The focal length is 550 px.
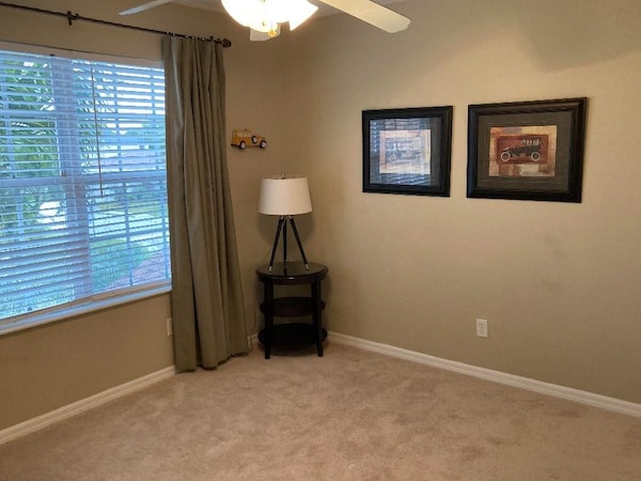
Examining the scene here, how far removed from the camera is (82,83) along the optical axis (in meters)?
2.99

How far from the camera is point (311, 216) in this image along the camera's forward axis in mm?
4173

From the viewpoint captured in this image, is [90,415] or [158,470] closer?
[158,470]

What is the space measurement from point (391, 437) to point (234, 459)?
2.62 feet

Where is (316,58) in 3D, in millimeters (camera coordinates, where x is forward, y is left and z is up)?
(3940, 27, 1297)

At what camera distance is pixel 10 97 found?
2698 millimetres

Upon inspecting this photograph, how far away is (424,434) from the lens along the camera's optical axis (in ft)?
9.33

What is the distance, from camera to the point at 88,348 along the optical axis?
10.3 ft

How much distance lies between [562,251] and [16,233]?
115 inches

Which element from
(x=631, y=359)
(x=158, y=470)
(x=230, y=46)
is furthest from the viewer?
(x=230, y=46)

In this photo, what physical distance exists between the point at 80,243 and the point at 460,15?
101 inches

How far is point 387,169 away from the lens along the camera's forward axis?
3.72m

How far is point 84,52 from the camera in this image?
2967 mm

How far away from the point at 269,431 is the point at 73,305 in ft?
4.26

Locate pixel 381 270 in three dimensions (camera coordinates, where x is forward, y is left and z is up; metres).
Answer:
(3.88, -0.43, -0.21)

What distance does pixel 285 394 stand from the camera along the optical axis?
10.8 feet

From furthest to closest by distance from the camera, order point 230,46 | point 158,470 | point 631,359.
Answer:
1. point 230,46
2. point 631,359
3. point 158,470

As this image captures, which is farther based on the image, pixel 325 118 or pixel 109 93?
pixel 325 118

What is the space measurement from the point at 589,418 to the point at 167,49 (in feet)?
10.4

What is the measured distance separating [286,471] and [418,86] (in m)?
2.39

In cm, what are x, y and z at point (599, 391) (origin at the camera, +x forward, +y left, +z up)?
(312, -158, -85)

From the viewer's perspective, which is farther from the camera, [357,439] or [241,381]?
[241,381]

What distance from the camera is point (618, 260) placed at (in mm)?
2965
